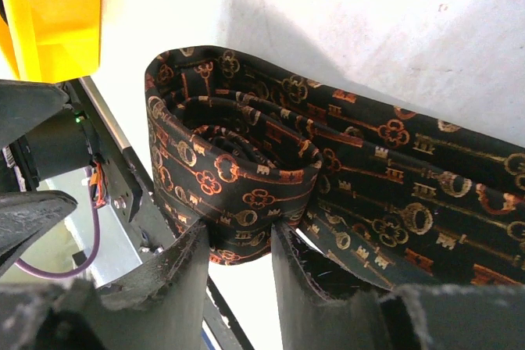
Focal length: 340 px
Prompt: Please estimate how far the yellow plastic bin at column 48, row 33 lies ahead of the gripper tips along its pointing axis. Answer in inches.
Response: Approx. 6 inches.

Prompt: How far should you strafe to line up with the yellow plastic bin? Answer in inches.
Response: Roughly 5 inches left for the yellow plastic bin.

